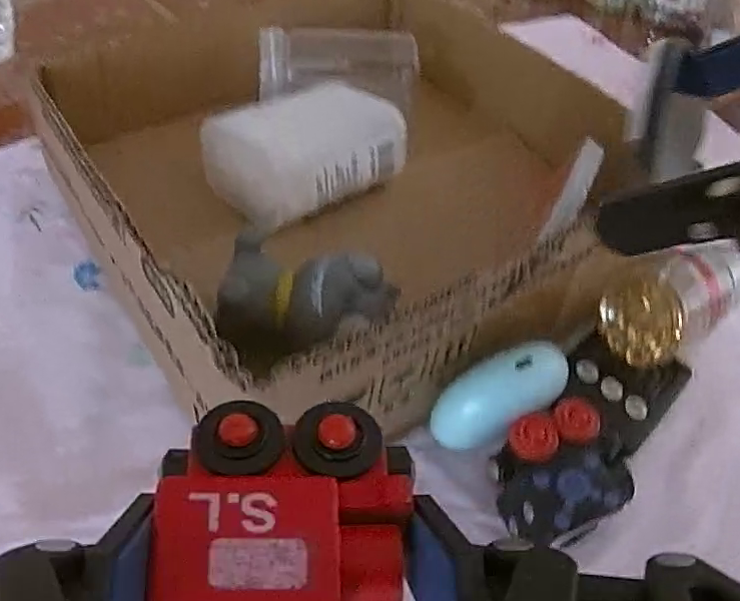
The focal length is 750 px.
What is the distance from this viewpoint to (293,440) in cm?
14.3

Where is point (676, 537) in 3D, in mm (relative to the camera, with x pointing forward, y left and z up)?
(278, -128, -95)

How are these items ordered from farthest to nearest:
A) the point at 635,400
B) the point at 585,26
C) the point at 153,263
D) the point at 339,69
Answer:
the point at 585,26 → the point at 339,69 → the point at 635,400 → the point at 153,263

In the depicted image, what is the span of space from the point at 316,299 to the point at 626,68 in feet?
1.396

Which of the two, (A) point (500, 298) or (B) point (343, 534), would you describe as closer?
(B) point (343, 534)

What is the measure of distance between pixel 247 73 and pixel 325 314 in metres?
0.227

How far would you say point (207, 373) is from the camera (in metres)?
0.234

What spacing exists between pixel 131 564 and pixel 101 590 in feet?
0.045

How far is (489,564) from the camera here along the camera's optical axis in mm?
106

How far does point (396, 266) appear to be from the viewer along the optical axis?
0.342 metres

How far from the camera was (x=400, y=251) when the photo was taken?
35.0 centimetres

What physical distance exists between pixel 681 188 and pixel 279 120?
21.3cm

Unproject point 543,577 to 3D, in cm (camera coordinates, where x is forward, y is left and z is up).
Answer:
(9.2, -2.3, -3.6)

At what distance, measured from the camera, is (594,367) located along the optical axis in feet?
1.070

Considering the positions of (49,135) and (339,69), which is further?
(339,69)

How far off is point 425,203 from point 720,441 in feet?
0.613

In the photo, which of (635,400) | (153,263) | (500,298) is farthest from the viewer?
(635,400)

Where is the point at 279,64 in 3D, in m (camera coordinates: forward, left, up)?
(0.395, 0.048, 0.130)

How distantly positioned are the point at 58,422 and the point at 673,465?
0.859 feet

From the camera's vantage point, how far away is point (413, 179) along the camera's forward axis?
0.390m

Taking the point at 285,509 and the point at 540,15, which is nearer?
the point at 285,509

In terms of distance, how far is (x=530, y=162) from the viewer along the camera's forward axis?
416 mm

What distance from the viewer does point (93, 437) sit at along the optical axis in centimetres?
27.6
